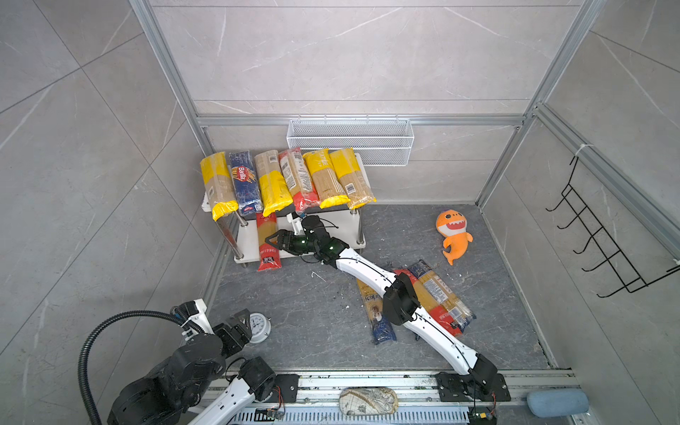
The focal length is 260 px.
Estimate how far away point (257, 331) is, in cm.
81.9
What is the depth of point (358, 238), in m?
0.983
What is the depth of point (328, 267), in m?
1.019
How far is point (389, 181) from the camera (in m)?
1.179
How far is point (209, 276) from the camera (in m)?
1.048
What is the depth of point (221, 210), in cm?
70.0
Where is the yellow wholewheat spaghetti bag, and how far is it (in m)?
(326, 181), 0.762 m
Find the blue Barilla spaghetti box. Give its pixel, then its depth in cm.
(248, 196), 70.9 cm
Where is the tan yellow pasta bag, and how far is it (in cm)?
(275, 193), 72.9 cm
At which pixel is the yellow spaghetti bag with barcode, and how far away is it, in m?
(356, 189), 0.739 m
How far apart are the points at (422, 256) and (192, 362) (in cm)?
85.1
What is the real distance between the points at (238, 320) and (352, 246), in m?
0.534
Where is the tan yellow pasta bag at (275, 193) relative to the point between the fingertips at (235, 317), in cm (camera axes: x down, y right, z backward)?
-31.5, 7.1, -9.7
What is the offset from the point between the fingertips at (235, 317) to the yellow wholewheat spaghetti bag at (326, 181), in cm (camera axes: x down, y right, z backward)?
-35.6, 21.3, -13.1
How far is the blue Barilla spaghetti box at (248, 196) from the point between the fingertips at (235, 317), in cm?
31.6
